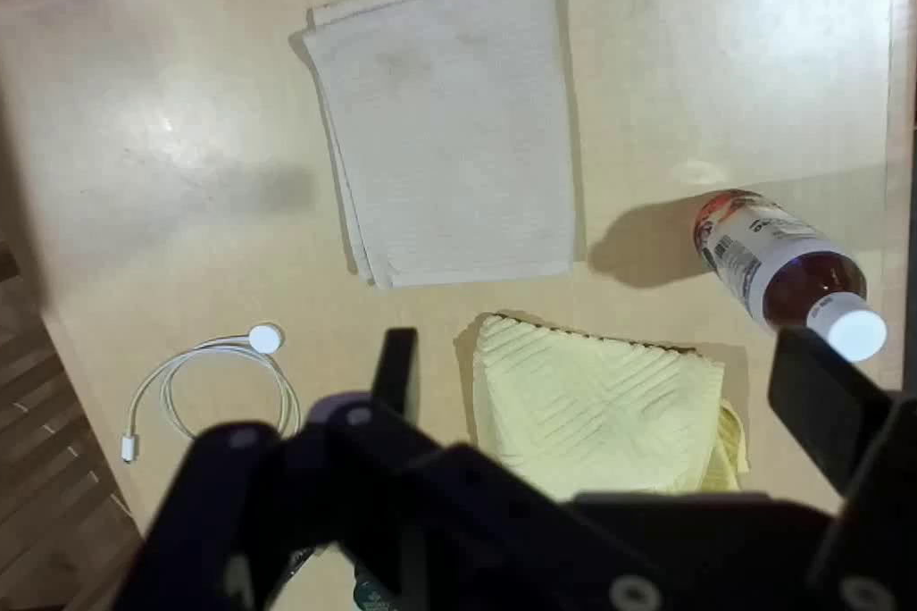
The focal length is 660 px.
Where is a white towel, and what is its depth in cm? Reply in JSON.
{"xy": [435, 55], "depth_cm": 48.8}
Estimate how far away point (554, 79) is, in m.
0.490
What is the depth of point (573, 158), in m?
0.513
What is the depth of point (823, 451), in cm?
13.8
